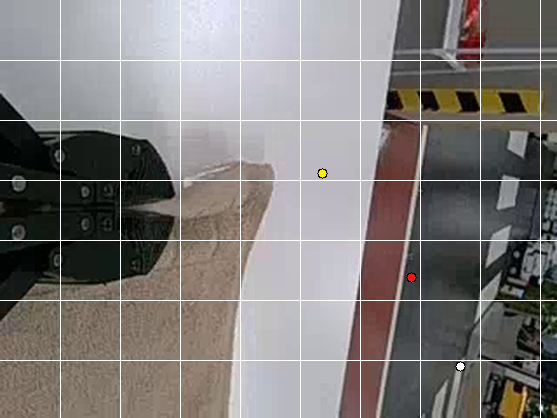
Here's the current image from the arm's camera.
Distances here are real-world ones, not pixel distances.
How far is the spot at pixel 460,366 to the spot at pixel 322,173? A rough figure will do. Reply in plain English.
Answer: Around 6.3m.
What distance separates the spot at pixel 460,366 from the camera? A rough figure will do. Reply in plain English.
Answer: Around 5.5m.
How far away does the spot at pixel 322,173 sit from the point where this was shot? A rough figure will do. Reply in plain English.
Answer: 0.3m or so.
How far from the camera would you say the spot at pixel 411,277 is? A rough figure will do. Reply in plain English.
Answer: Maybe 3.2m.
